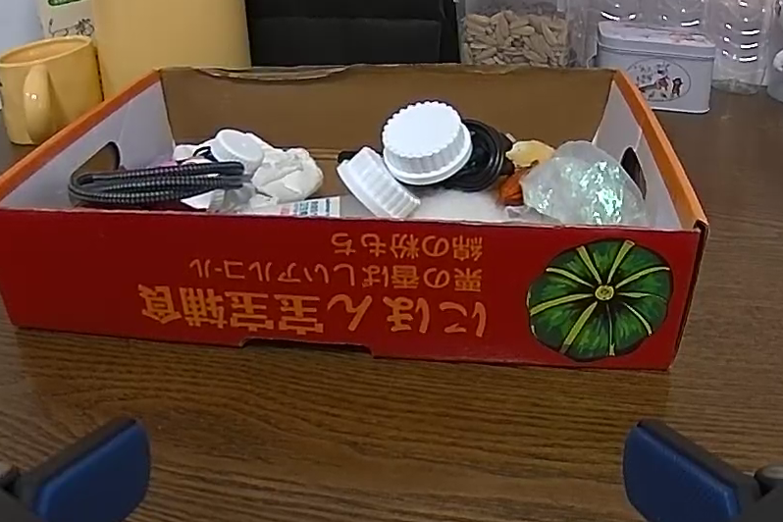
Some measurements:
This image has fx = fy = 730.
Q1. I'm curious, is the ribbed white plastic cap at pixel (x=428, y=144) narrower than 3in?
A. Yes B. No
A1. A

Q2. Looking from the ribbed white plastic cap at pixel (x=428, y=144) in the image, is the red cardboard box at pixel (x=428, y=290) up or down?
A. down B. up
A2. A

